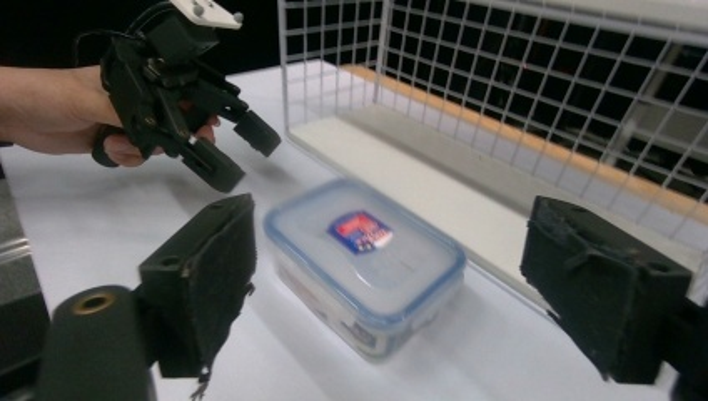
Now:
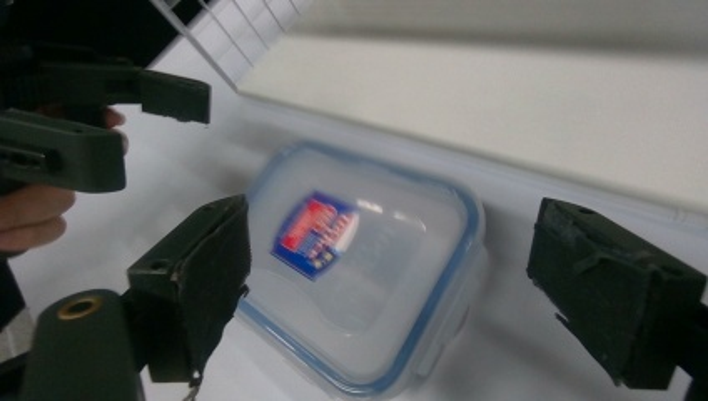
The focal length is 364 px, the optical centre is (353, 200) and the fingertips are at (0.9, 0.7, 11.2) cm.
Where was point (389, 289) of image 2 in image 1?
[404, 276]
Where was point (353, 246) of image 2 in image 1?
[386, 247]
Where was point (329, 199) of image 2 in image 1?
[374, 218]
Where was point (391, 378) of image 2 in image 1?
[396, 319]
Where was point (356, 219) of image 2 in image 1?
[391, 235]
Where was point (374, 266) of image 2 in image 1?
[398, 262]
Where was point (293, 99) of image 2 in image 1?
[336, 158]
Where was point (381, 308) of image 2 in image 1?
[397, 284]
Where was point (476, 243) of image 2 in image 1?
[460, 273]
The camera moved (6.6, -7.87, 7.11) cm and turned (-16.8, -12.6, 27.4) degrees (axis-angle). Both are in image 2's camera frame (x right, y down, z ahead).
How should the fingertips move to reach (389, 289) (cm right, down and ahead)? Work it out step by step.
In image 1: (404, 276)
Lens distortion: small
Corrected for the turn = (404, 276) rotated by (16.8, 12.6, -27.4) degrees = (492, 120)
Parallax in y = 120 − 289 = -169 px
Pixels from centre = 120 − 200 = -80 px
Depth = (focal length × move down − pixels from centre × move ahead) / parallax = (364 × (-7.87) − (-80) × 7.11) / (-169) = (-2864.68 − (-568.8)) / (-169) = -2295.88 / (-169) = 13.6 cm
Right of the camera = (x − centre x) × depth / focal length = (389 − 353) × 13.6 / 364 = 1.3 cm
Down from the camera = (y − centre y) × depth / focal length = (289 − 200) × 13.6 / 364 = 3.3 cm
Offset = (right, down, depth) − fingertips = (1.3, 3.3, 13.6) − (0.9, 0.7, 11.2) = (0.4, 2.6, 2.4) cm
If I closed now, would that point be between the fingertips? no
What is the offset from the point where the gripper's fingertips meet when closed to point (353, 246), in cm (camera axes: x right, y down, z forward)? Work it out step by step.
In image 1: (386, 247)
Lens distortion: small
Corrected for the turn = (386, 247) rotated by (16.8, 12.6, -27.4) degrees = (461, 101)
Parallax in y = 101 − 246 = -145 px
Pixels from centre = 101 − 200 = -99 px
Depth = (focal length × move down − pixels from centre × move ahead) / parallax = (364 × (-7.87) − (-99) × 7.11) / (-145) = (-2864.68 − (-703.89)) / (-145) = -2160.79 / (-145) = 14.9 cm
Right of the camera = (x − centre x) × depth / focal length = (353 − 353) × 14.9 / 364 = 0.0 cm
Down from the camera = (y − centre y) × depth / focal length = (246 − 200) × 14.9 / 364 = 1.9 cm
Offset = (right, down, depth) − fingertips = (0.0, 1.9, 14.9) − (0.9, 0.7, 11.2) = (-0.9, 1.2, 3.7) cm
If I closed now, would that point be between the fingertips? no
